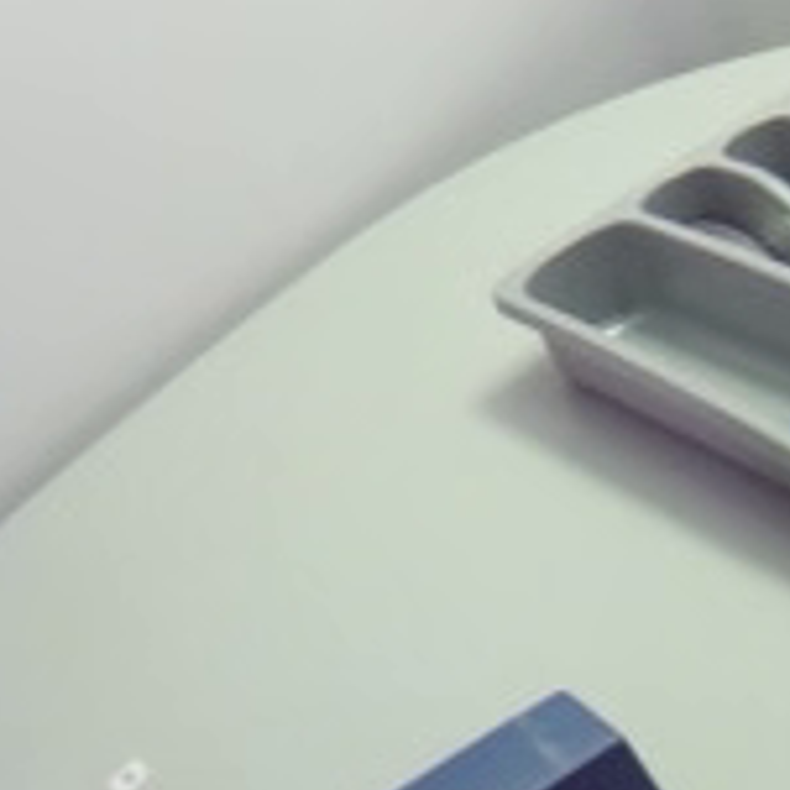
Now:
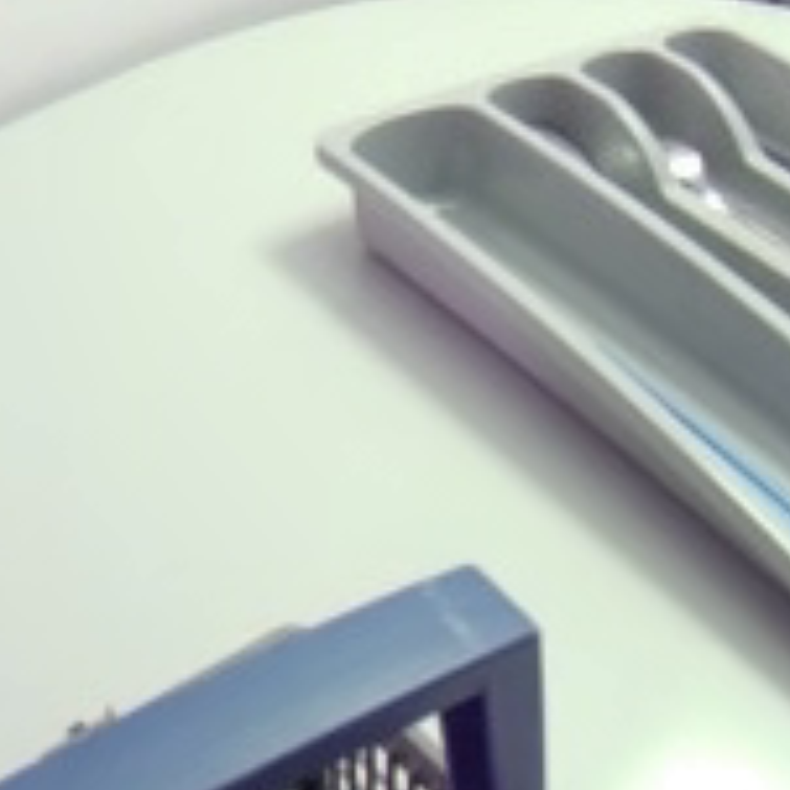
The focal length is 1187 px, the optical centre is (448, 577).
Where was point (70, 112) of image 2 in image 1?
[272, 316]
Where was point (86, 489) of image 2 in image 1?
[349, 668]
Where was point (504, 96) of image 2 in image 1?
[658, 201]
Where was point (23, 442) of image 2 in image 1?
[285, 636]
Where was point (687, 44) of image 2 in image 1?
out of view
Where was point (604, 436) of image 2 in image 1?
out of view
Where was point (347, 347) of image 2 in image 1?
[567, 481]
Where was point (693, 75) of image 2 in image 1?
out of view
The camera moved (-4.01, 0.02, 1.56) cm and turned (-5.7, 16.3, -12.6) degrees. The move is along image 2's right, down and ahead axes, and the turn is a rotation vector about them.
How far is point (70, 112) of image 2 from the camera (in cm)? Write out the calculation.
Same point in image 1: (272, 316)
Lens distortion: too large to triangulate
Depth by eye ≈ 66.8 cm
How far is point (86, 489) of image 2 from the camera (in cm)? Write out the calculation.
Same point in image 1: (349, 668)
Lens distortion: too large to triangulate
Depth by eye ≈ 46.4 cm
